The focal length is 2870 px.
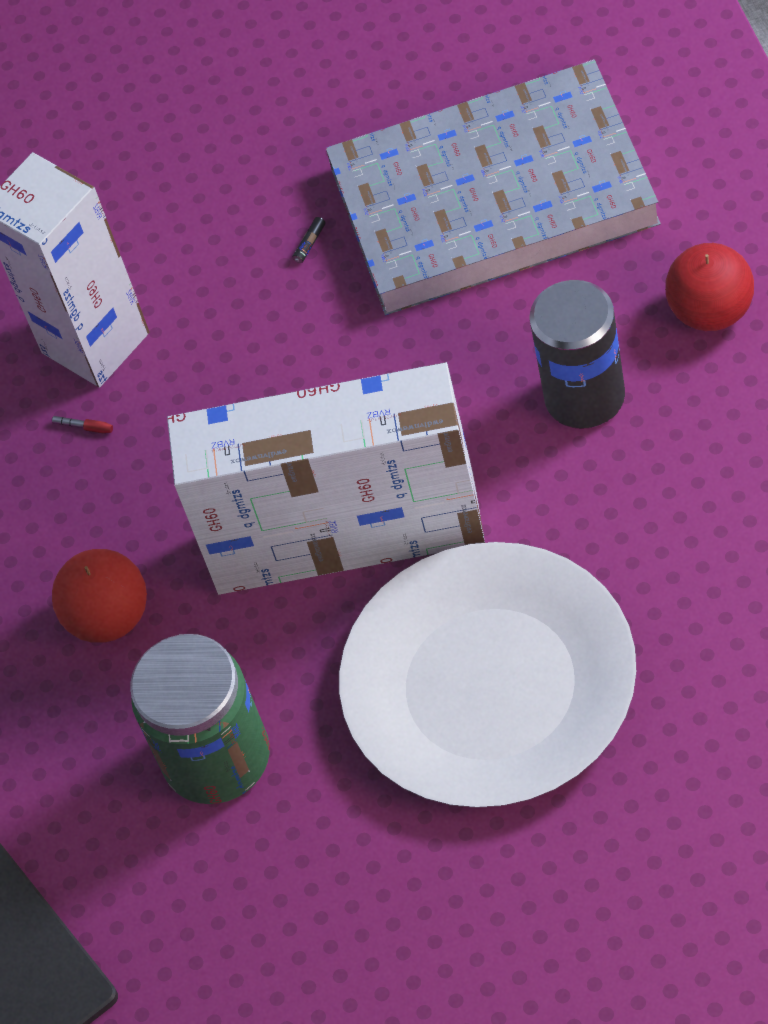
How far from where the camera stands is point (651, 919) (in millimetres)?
2092

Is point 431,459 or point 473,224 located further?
point 473,224

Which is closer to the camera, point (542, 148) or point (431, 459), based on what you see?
point (431, 459)

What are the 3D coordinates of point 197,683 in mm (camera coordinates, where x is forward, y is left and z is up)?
(2104, 137, -126)

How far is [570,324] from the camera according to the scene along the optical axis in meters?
2.228

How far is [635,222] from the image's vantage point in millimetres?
2406

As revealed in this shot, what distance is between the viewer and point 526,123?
8.049ft

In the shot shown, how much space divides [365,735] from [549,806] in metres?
0.151

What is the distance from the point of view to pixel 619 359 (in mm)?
2280

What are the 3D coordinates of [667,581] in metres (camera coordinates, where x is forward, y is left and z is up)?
(2.237, -0.221, -0.054)

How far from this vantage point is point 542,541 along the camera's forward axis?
7.455 ft

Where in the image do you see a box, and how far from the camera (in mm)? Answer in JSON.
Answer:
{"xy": [68, 270], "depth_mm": 2293}

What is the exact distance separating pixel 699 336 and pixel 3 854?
0.702m

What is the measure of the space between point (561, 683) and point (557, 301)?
299mm

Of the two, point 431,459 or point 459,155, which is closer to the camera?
point 431,459

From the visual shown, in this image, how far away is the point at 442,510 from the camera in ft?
7.310

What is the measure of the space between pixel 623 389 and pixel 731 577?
0.620 feet

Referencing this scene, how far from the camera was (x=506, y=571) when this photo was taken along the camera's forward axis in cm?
224.5
